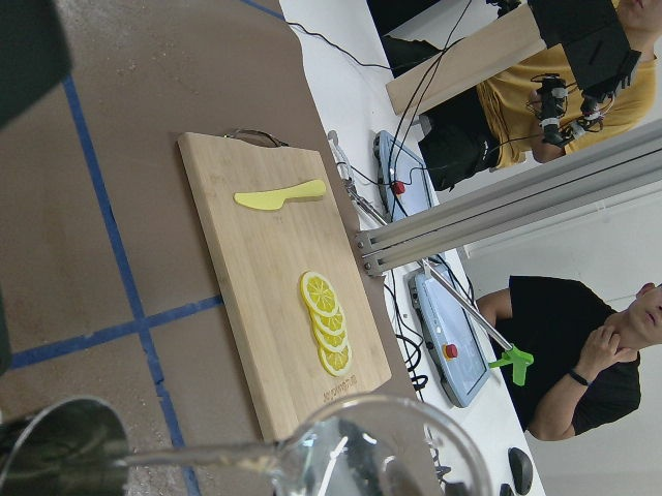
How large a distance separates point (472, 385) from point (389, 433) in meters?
0.95

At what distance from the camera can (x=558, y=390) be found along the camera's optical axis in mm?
1454

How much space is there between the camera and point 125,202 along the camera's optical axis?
418mm

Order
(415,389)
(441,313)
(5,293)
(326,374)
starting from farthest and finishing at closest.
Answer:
(441,313)
(415,389)
(326,374)
(5,293)

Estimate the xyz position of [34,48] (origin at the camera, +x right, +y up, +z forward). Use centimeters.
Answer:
(-10.8, 7.2, 17.3)

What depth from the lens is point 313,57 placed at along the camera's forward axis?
1026 mm

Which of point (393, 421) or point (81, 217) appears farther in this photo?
point (81, 217)

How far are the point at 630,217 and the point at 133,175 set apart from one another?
7.605 ft

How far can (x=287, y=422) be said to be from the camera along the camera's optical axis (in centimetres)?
46.4

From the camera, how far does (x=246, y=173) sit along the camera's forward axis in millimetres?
534

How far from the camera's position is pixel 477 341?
3.838ft

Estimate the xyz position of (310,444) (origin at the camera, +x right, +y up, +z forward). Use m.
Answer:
(-0.007, -0.062, 0.150)

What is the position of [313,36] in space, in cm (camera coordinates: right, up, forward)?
(-4.1, 46.4, 105.8)

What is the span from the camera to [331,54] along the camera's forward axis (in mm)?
1103

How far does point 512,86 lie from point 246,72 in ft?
3.90

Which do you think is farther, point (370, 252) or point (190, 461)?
point (370, 252)

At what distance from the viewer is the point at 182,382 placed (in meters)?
0.41

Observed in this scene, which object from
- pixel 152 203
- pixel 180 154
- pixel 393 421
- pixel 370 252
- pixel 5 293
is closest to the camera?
pixel 393 421

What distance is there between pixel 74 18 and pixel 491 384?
1187mm

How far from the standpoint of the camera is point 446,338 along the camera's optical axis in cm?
103.7

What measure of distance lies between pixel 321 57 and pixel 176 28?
0.56 m

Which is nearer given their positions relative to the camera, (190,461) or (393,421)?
(393,421)

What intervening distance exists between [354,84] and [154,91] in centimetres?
74.2
